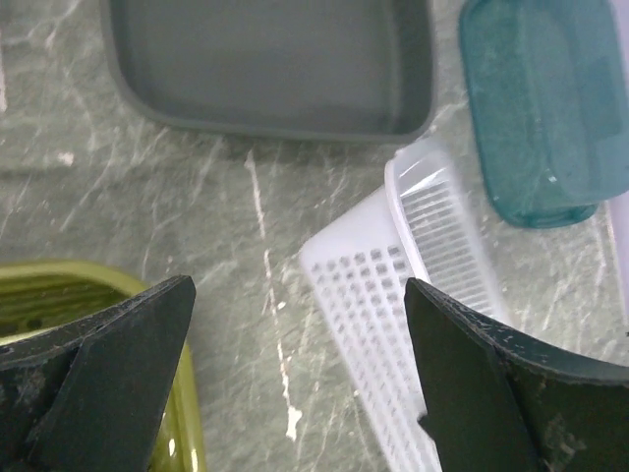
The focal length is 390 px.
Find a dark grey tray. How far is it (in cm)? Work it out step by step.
Position in the image: (311, 69)
Endpoints: (112, 71), (433, 71)
Apparent size = 433 - 112 = 321 px
Actual size: about 34.6 cm
Depth = focal length * actual size / apparent size = 390 * 34.6 / 321 = 42.0 cm
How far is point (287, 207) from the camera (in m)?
0.442
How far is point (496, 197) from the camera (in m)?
0.557
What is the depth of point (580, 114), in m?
0.641
